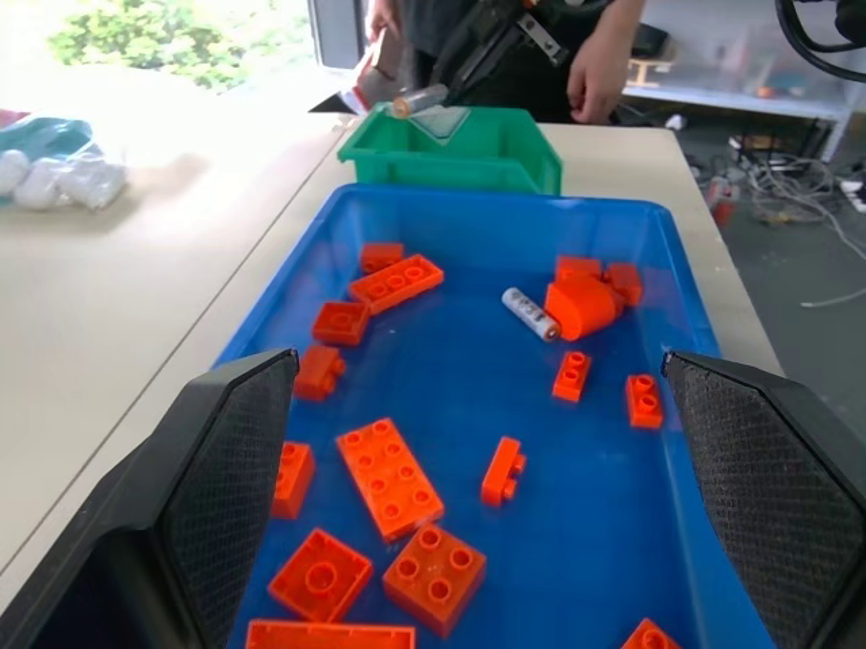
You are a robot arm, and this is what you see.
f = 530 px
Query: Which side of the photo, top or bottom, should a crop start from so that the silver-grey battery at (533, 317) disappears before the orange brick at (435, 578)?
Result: top
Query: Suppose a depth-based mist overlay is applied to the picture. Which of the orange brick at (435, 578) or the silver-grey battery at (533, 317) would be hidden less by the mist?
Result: the orange brick
